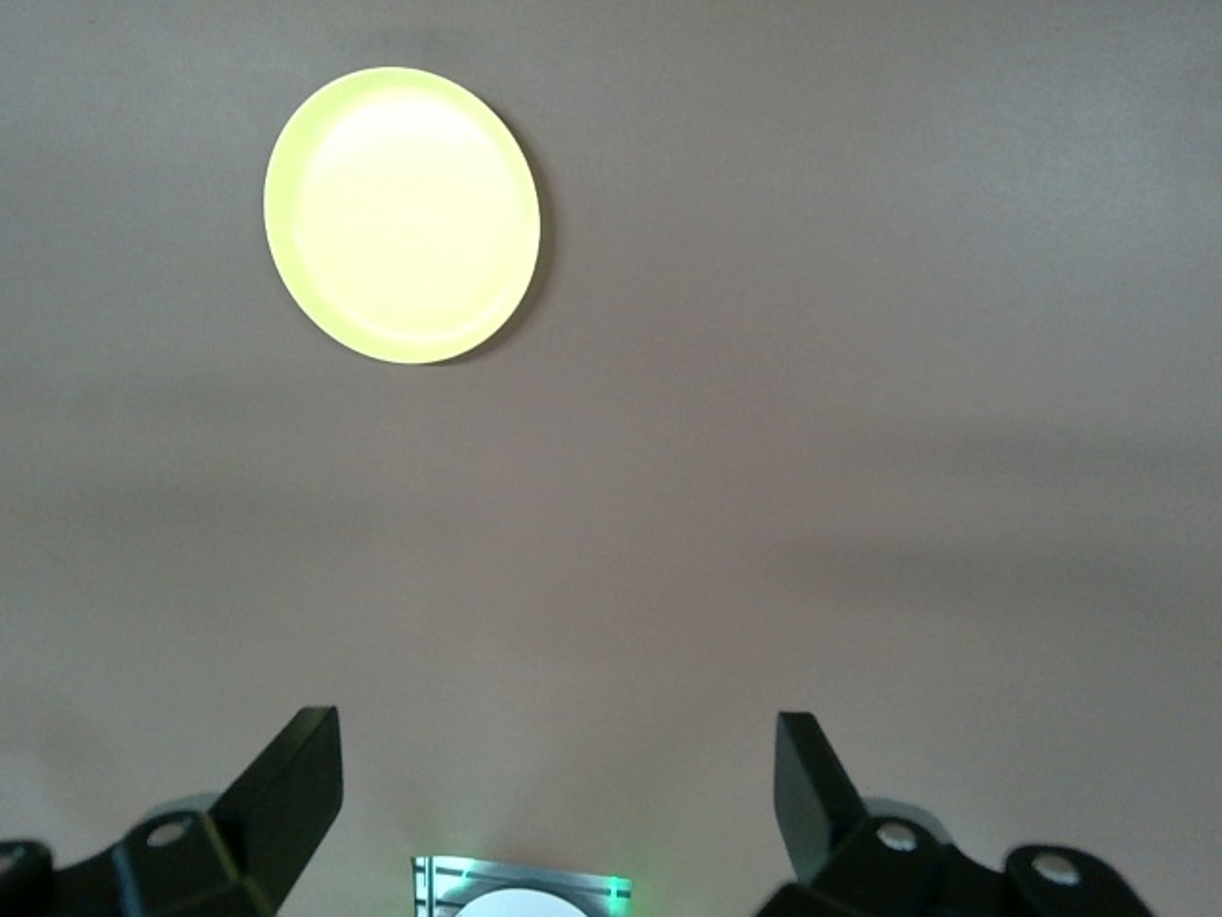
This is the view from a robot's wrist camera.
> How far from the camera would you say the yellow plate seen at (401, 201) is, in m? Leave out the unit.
0.490
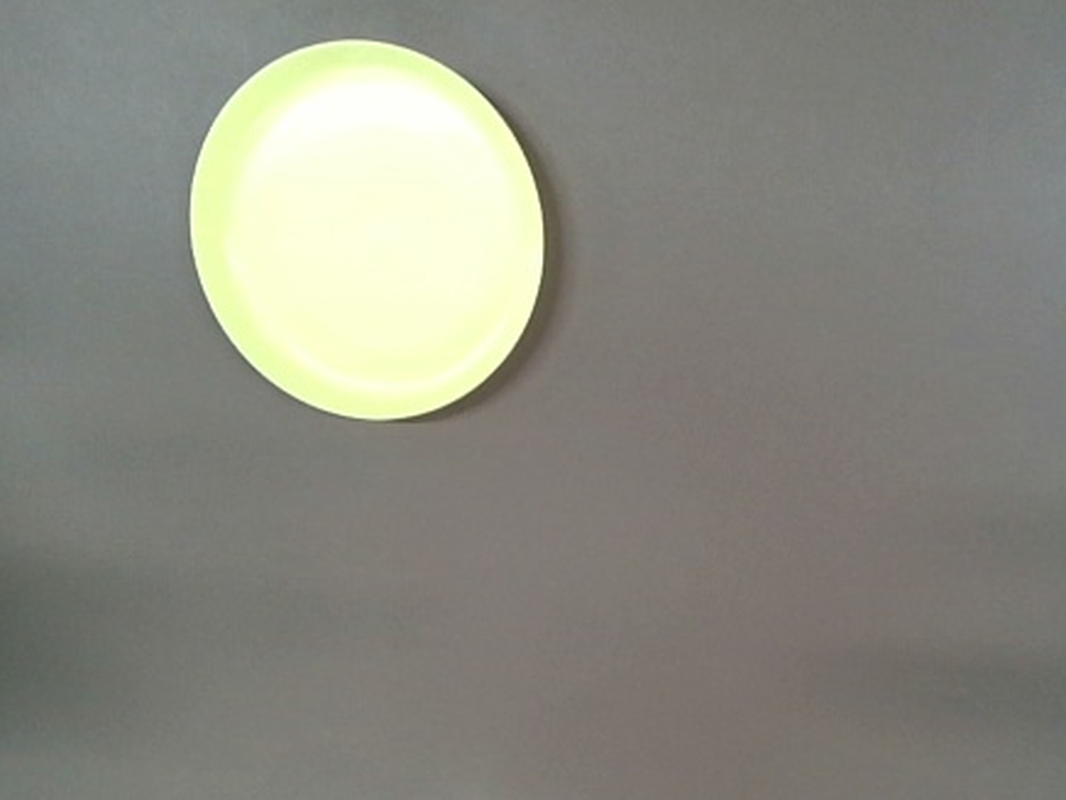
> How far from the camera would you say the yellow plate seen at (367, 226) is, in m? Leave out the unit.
0.492
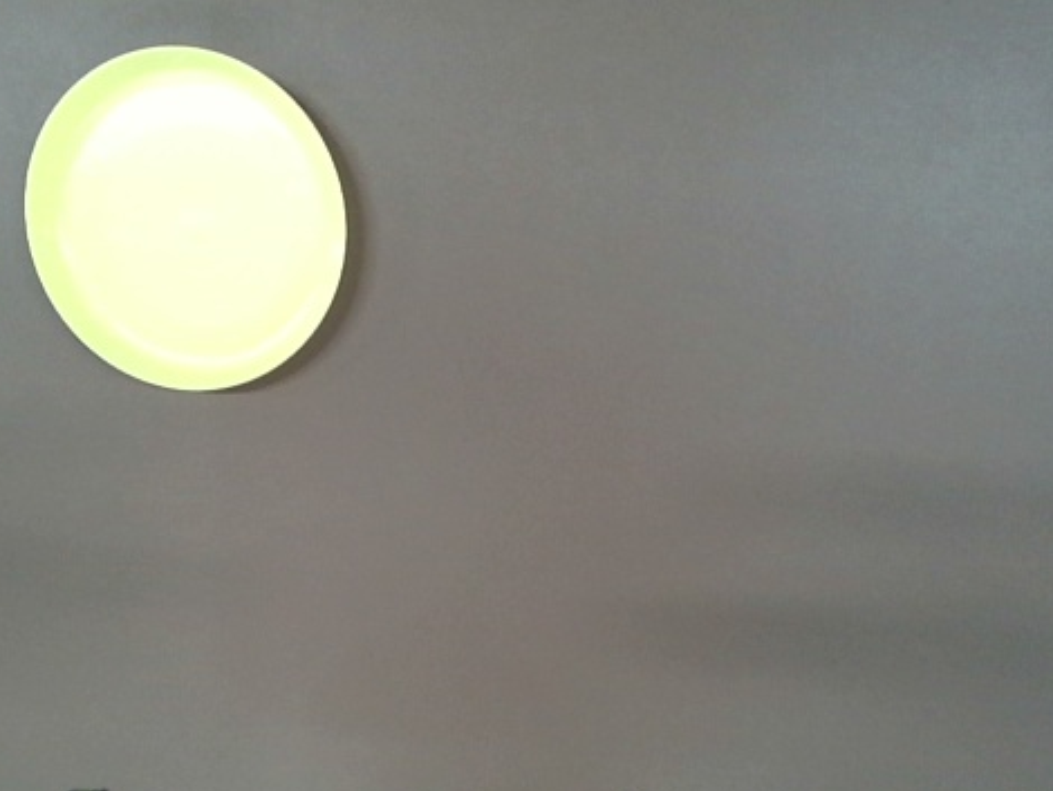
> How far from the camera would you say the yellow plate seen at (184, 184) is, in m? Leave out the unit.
0.492
